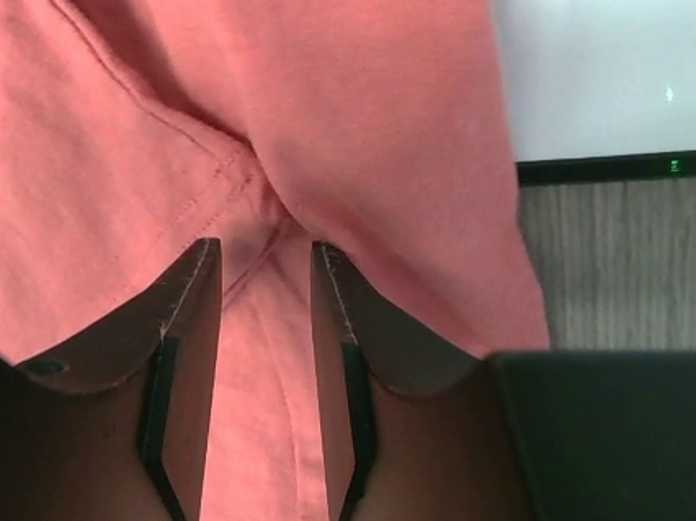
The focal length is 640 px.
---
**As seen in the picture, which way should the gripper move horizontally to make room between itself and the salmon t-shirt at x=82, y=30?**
right

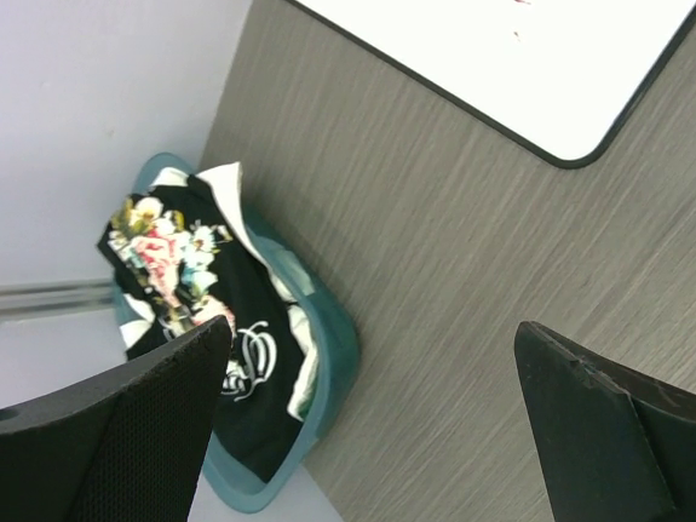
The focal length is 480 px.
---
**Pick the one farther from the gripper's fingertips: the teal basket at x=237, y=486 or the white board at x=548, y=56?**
the teal basket

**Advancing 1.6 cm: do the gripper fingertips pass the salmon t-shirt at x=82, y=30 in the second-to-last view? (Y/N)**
N

